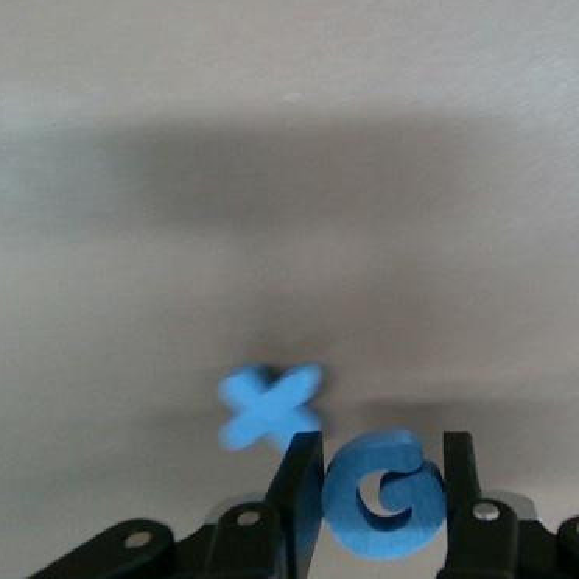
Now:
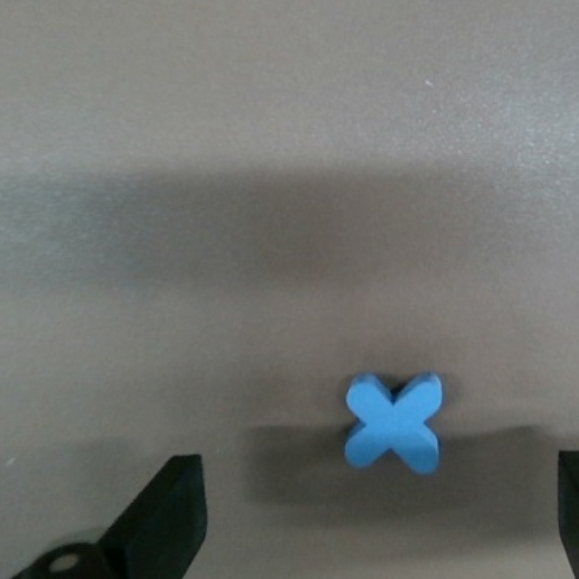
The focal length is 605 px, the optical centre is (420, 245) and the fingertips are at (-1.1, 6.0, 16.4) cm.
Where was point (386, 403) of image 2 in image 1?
[260, 392]
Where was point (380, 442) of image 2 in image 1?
[252, 429]
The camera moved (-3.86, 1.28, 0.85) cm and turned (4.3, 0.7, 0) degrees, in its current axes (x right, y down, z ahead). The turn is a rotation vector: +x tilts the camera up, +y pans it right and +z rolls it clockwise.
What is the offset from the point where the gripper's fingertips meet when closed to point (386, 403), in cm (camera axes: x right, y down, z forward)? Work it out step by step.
Match in image 1: (260, 392)
Lens distortion: small
With the camera's turn undone = (260, 392) rotated by (-4.3, -0.7, 0) degrees = (249, 442)
Disparity in x = 249 - 386 = -137 px
Pixels from centre = 249 - 420 = -171 px
Depth = (focal length * move right - pixels from centre * move ahead) / disparity = (605 * (-3.86) - (-171) * 0.85) / (-137) = (-2335.3 - (-145.35)) / (-137) = -2189.95 / (-137) = 16.0 cm
Right of the camera = (x - centre x) * depth / focal length = (386 - 420) * 16.0 / 605 = -0.9 cm
Down from the camera = (y - centre y) * depth / focal length = (403 - 245) * 16.0 / 605 = 4.2 cm
From the fingertips = (right, down, depth) - fingertips = (-0.9, 4.2, 16.0) - (-1.1, 6.0, 16.4) = (0.2, -1.8, -0.4) cm
Would closing now pinch that exact spot? maybe
